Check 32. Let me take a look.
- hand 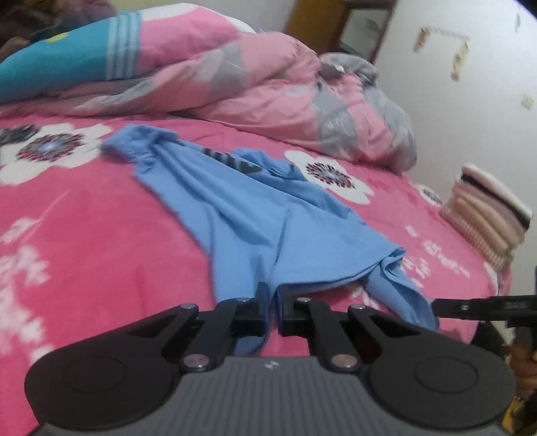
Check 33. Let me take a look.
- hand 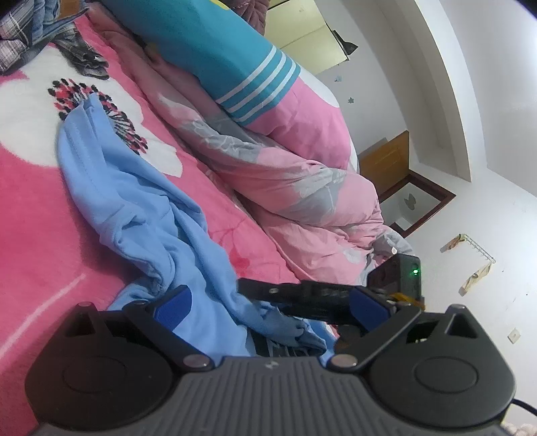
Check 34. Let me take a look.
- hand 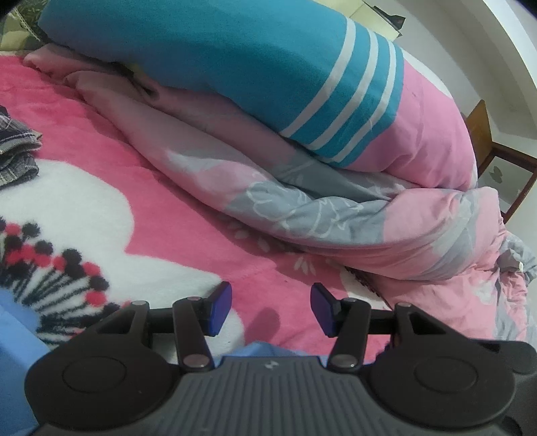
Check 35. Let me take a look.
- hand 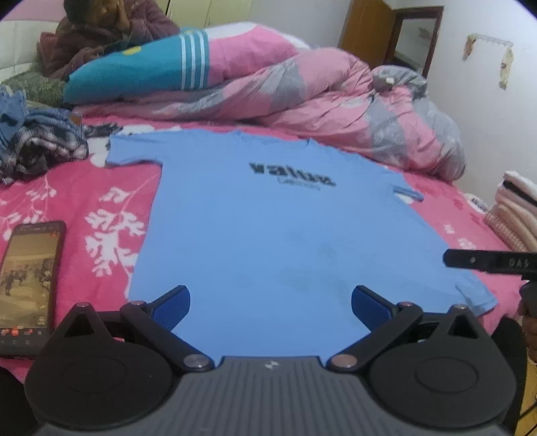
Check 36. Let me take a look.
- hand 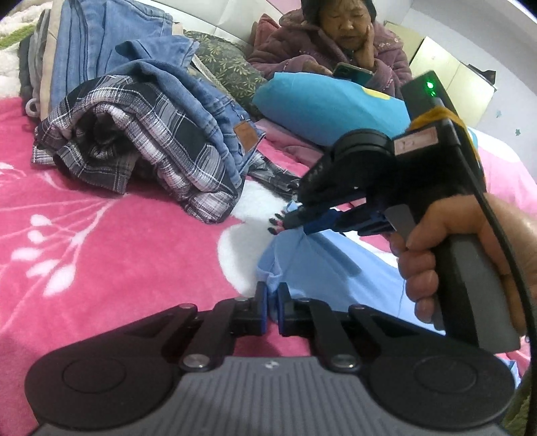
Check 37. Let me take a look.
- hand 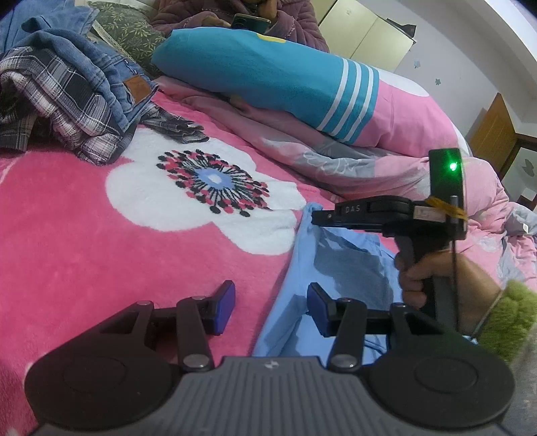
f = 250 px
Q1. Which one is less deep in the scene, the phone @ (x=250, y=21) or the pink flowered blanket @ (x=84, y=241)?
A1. the pink flowered blanket

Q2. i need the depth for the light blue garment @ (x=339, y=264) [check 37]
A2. ~0.249 m

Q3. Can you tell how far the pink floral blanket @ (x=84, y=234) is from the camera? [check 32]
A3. ~0.191 m

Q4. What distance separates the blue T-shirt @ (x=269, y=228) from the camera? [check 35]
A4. ~0.302 m

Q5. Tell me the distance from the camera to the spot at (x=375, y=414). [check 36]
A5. ~0.040 m

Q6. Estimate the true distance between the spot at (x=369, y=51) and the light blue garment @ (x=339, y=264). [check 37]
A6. ~2.005 m

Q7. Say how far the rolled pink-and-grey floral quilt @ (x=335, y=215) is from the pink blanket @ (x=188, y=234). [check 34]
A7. ~0.119 m

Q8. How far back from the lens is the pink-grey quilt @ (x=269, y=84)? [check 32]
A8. ~0.704 m

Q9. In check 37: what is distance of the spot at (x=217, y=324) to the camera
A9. ~0.101 m

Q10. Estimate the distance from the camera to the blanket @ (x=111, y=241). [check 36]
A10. ~0.137 m

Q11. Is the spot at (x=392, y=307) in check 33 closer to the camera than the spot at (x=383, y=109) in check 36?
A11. yes

